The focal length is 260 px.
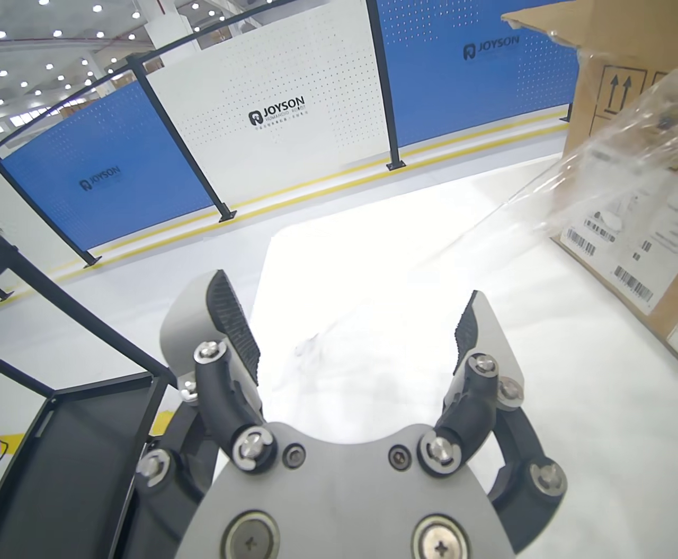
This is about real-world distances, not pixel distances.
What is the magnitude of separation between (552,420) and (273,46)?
81.24 inches

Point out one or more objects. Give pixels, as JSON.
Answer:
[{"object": "clear plastic sheet", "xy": [609, 174]}]

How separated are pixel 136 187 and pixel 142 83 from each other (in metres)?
0.72

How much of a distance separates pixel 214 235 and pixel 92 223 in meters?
1.07

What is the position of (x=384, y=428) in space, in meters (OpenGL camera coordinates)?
(0.027, -0.104, -0.175)

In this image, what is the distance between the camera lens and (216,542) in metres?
0.05

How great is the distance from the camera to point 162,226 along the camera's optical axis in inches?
83.03

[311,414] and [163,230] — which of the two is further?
[163,230]

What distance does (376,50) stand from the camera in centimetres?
151.5

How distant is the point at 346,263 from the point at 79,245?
2.90m

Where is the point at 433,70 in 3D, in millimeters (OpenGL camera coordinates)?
(584, 1392, -1611)

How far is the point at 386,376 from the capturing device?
0.661ft

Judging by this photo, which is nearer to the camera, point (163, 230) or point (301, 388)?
point (301, 388)

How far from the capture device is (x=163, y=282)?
1577 mm

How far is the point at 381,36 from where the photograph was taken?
1.47 meters

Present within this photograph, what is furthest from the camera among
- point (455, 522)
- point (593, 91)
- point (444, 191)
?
point (444, 191)

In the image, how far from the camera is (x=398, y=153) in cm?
192.9

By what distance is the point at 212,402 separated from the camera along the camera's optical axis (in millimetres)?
65
